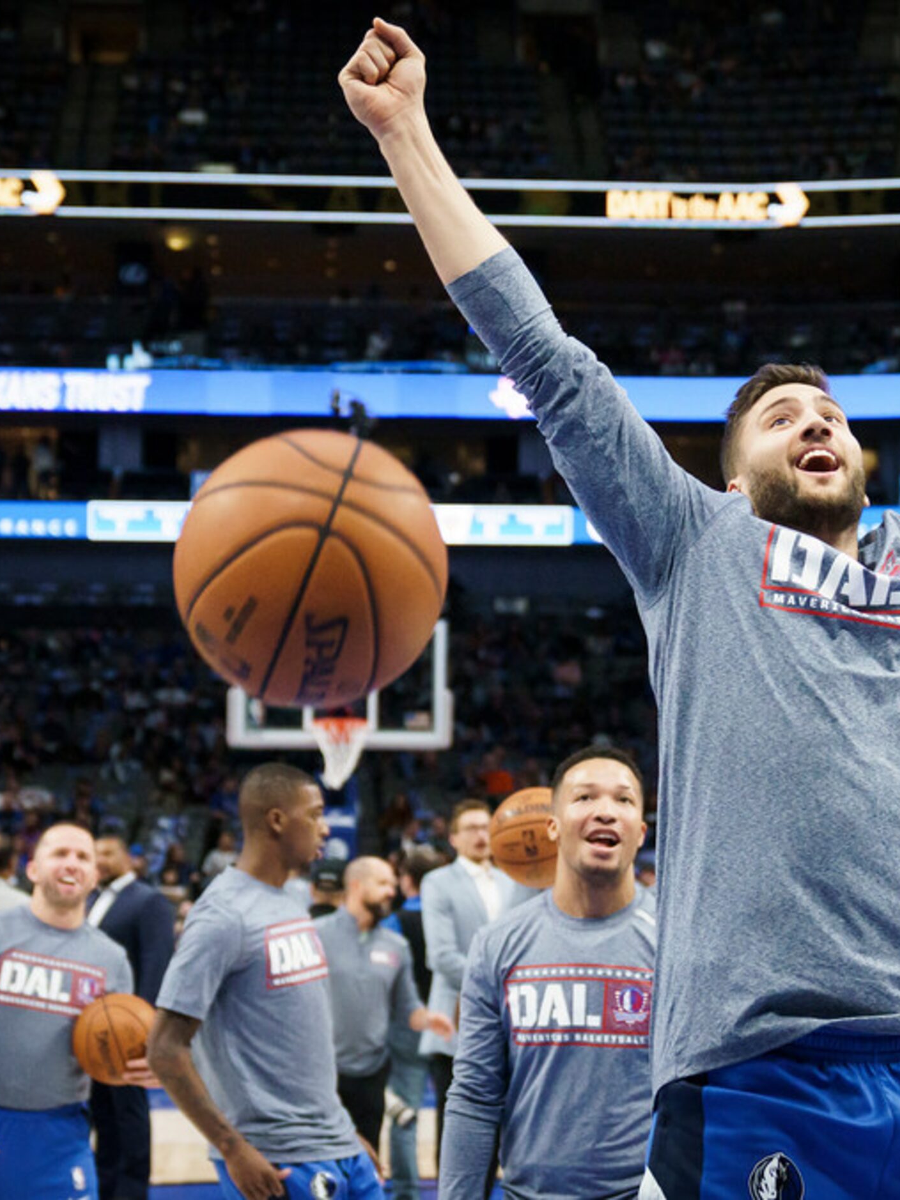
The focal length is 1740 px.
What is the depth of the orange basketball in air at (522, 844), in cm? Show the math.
Edges: (527, 787), (535, 889)
Physical size ≈ 35.0 cm
Size in pixels = √((535 - 527)² + (889 - 787)²) = 102 px
Distance from the camera = focal length × physical size / size in pixels = 1740 × 35.0 / 102 = 597.1 cm
